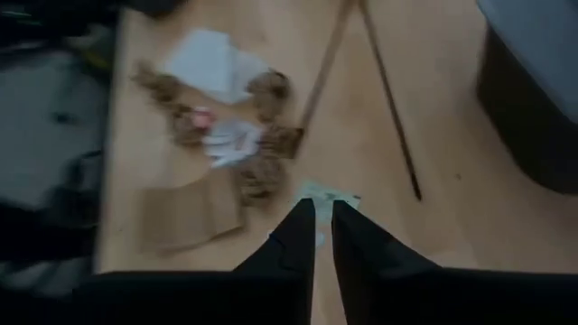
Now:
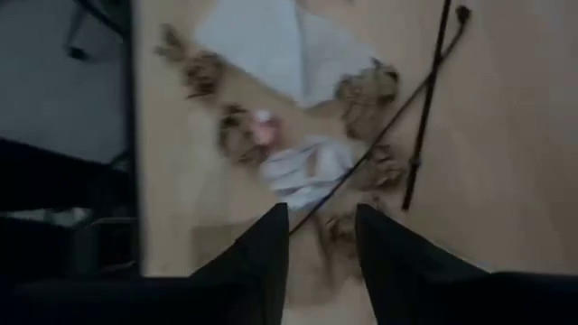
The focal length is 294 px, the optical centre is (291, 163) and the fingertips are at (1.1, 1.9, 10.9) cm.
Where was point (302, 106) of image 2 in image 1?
[228, 102]
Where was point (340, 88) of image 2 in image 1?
[249, 85]
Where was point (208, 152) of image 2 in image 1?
[163, 141]
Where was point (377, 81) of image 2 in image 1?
[270, 77]
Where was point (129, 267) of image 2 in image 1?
[89, 229]
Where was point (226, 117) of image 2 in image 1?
[176, 114]
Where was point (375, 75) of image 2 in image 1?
[268, 74]
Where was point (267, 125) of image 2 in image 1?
[203, 114]
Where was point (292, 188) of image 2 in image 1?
[219, 156]
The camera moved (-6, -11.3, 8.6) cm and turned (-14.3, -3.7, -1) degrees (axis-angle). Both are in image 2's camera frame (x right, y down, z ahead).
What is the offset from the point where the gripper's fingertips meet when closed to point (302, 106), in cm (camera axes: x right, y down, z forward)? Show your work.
In image 1: (228, 102)
Lens distortion: small
Corrected for the turn = (228, 102) rotated by (14.3, 3.7, 1) degrees = (245, 20)
Shift in y = 20 - 106 = -86 px
Pixels from centre = 20 - 163 = -143 px
Depth = (focal length · move down - pixels from centre · move ahead) / shift = (294 · (-11.3) - (-143) · 8.6) / (-86) = (-3322.2 - (-1229.8)) / (-86) = -2092.4 / (-86) = 24.3 cm
Right of the camera = (x - centre x) · depth / focal length = (302 - 291) · 24.3 / 294 = 0.9 cm
Down from the camera = (y - centre y) · depth / focal length = (106 - 163) · 24.3 / 294 = -4.7 cm
Offset = (right, down, depth) - fingertips = (0.9, -4.7, 24.3) - (1.1, 1.9, 10.9) = (-0.2, -6.6, 13.4) cm
Would closing now pinch that exact spot? no
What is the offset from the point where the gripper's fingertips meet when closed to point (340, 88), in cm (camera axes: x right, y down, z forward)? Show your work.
In image 1: (249, 85)
Lens distortion: small
Corrected for the turn = (249, 85) rotated by (14.3, 3.7, 1) degrees = (267, -1)
Shift in y = -1 - 88 = -89 px
Pixels from centre = -1 - 163 = -164 px
Depth = (focal length · move down - pixels from centre · move ahead) / shift = (294 · (-11.3) - (-164) · 8.6) / (-89) = (-3322.2 - (-1410.4)) / (-89) = -1911.8 / (-89) = 21.5 cm
Right of the camera = (x - centre x) · depth / focal length = (340 - 291) · 21.5 / 294 = 3.6 cm
Down from the camera = (y - centre y) · depth / focal length = (88 - 163) · 21.5 / 294 = -5.5 cm
Offset = (right, down, depth) - fingertips = (3.6, -5.5, 21.5) - (1.1, 1.9, 10.9) = (2.5, -7.4, 10.6) cm
Would closing now pinch that exact spot? no
